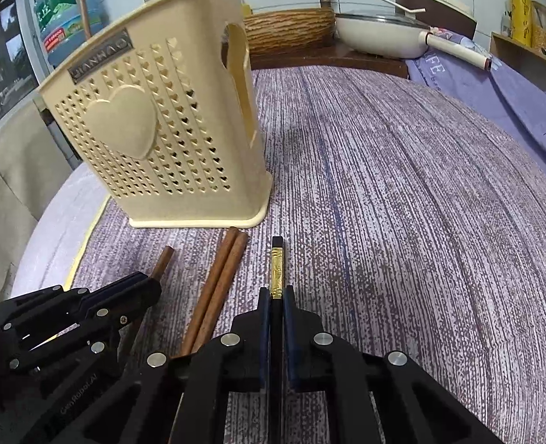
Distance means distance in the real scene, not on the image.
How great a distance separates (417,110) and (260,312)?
1.068 feet

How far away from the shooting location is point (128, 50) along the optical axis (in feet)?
0.248

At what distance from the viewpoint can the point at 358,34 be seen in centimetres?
45.3

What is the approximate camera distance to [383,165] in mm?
195

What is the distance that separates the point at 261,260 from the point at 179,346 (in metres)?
0.077

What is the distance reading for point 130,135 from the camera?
0.384 ft

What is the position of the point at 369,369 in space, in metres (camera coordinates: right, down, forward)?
(0.032, 0.049, 0.064)

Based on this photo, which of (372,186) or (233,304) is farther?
(372,186)

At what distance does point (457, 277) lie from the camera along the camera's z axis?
118 millimetres

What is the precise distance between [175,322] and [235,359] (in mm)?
82

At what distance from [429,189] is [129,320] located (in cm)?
23.4

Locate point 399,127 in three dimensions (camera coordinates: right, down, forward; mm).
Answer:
(145, -109, 233)

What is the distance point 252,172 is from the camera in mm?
152

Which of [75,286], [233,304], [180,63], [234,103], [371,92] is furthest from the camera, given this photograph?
[371,92]

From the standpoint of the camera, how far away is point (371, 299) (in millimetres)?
123

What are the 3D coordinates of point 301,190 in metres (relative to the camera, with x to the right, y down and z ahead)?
(0.022, -0.025, 0.189)

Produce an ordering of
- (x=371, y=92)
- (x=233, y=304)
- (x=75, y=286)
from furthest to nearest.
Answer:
(x=371, y=92), (x=75, y=286), (x=233, y=304)

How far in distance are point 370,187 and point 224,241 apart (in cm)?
11.9

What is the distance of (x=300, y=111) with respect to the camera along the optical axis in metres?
0.284

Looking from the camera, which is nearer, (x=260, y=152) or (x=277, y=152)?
(x=260, y=152)

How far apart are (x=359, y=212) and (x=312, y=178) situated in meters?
0.052

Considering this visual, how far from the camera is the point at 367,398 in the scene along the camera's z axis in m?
0.049

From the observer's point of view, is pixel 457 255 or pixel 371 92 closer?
pixel 457 255
